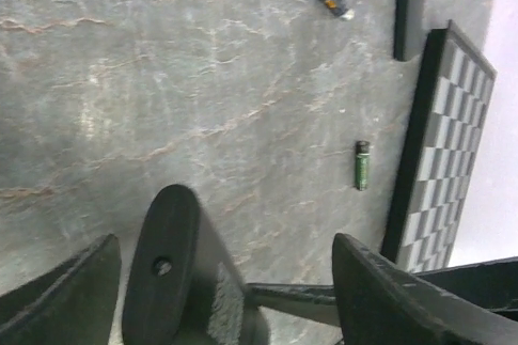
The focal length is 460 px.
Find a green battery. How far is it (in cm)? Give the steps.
Pixel: (363, 146)
Edge pixels: (362, 141), (362, 189)
Apparent size = 189 - 141 = 48 px
Physical size: about 4.2 cm
Depth = focal length * physical size / apparent size = 460 * 4.2 / 48 = 40.2 cm
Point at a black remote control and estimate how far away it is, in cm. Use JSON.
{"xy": [413, 24], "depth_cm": 38.9}
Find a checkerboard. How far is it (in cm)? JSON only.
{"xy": [457, 77], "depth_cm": 50.4}
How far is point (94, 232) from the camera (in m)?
0.18
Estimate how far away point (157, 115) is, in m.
0.20
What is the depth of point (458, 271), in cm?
18.5
